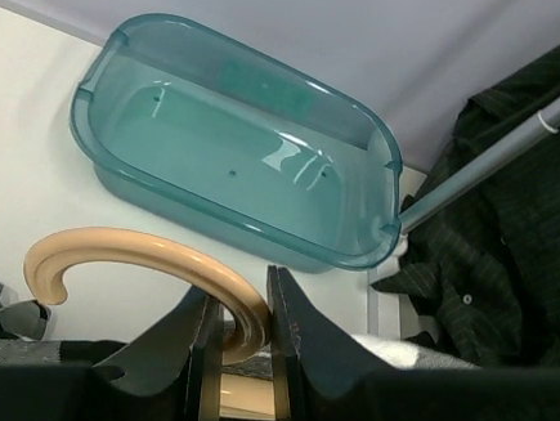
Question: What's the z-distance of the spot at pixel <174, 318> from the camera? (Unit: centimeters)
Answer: about 10.1 centimeters

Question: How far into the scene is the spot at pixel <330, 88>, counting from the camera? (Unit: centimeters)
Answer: about 64.0 centimeters

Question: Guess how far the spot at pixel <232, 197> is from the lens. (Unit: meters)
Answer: about 0.589 meters

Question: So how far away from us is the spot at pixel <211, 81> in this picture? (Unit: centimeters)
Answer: about 64.4 centimeters

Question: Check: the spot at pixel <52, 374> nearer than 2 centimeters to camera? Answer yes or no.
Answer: no

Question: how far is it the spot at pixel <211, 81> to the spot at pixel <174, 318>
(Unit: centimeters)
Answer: about 57.9 centimeters

